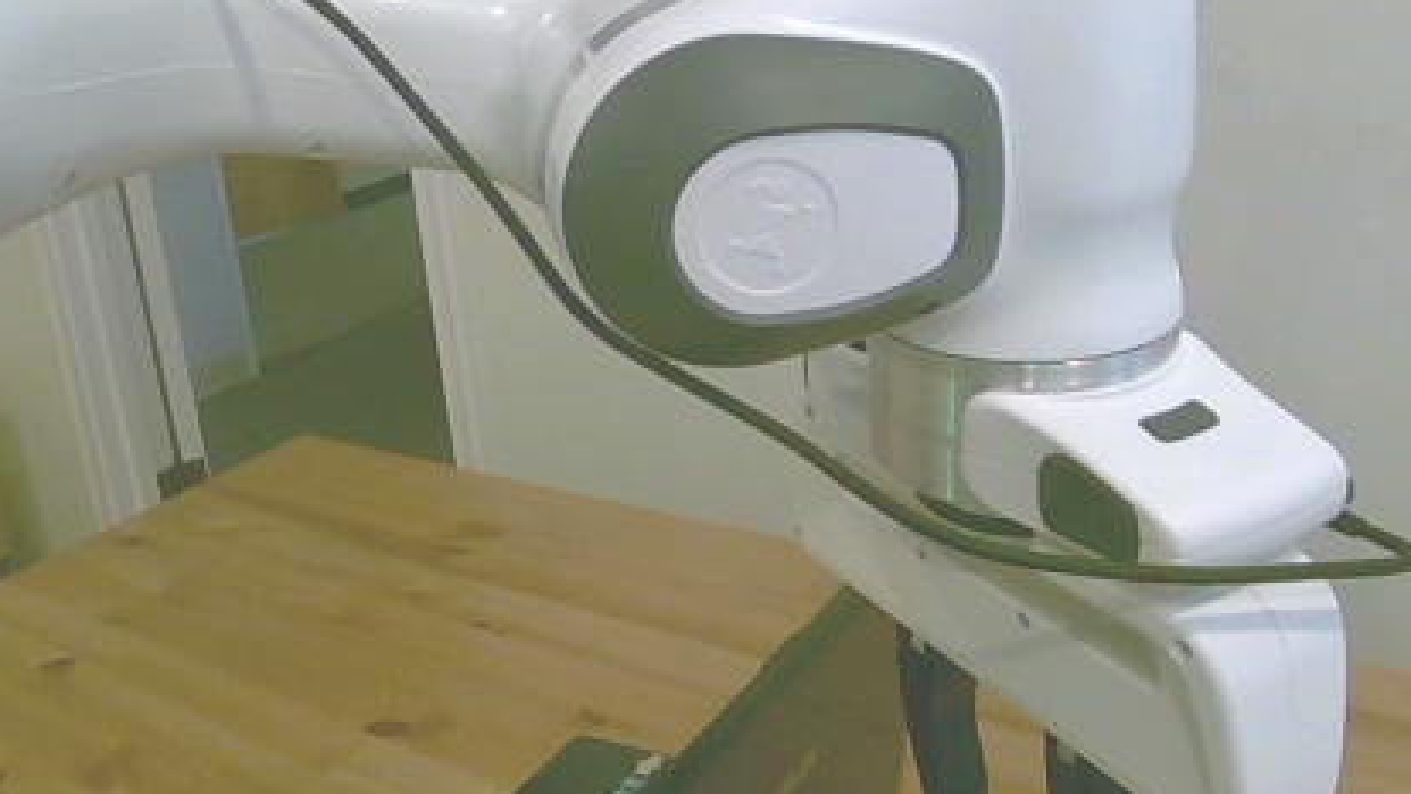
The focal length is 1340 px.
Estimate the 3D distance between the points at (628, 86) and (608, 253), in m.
0.041
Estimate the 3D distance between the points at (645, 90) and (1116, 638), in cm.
19.9
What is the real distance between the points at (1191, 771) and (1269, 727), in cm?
2.9
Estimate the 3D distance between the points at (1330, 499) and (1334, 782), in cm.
7.3
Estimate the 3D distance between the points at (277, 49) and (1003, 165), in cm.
21.2
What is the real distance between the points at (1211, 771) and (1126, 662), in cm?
3.2
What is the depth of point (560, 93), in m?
0.356
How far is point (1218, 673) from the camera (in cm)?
32.3
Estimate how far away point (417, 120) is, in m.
0.430
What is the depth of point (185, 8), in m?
0.386
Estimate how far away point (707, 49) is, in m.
0.319
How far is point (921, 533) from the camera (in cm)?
43.2
